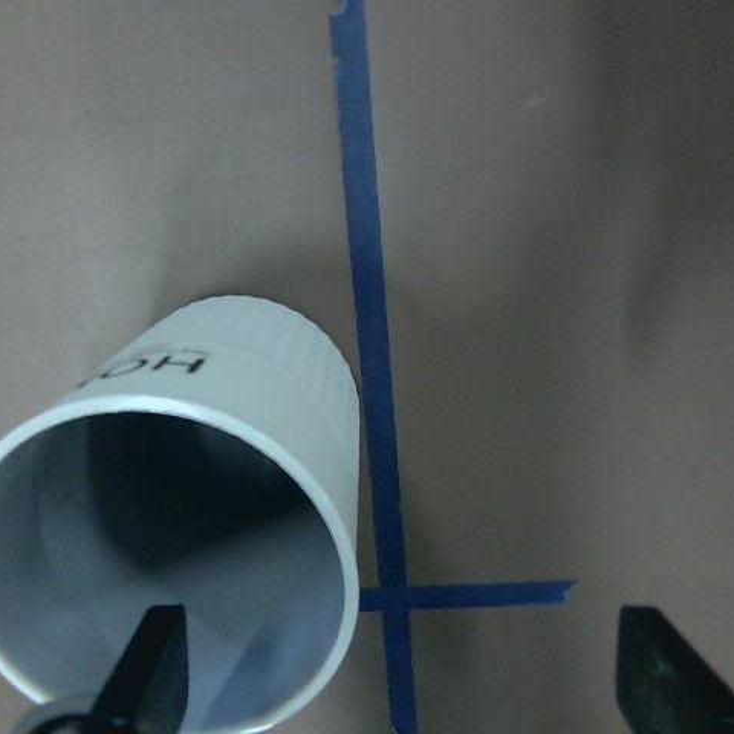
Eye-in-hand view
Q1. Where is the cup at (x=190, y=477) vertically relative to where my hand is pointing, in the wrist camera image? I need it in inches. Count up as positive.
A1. 0.4

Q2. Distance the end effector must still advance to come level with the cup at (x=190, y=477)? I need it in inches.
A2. 3.3

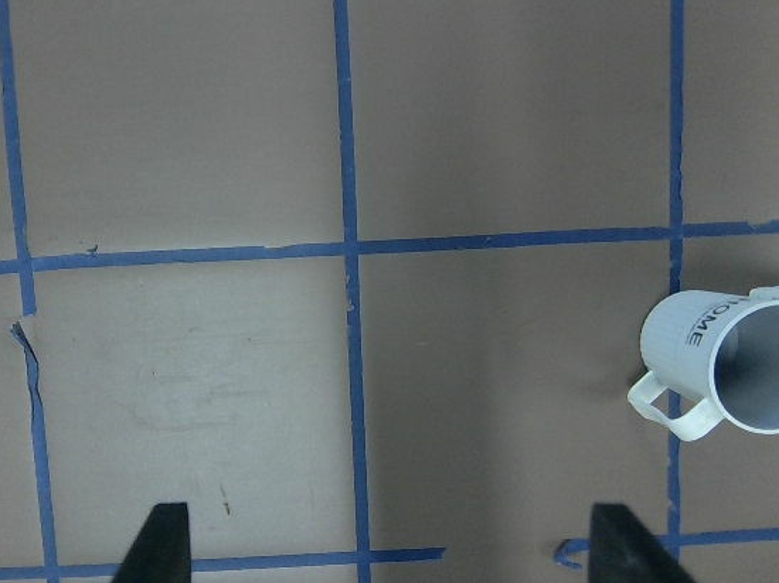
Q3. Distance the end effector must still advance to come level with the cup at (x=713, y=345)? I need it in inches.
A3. 9.4

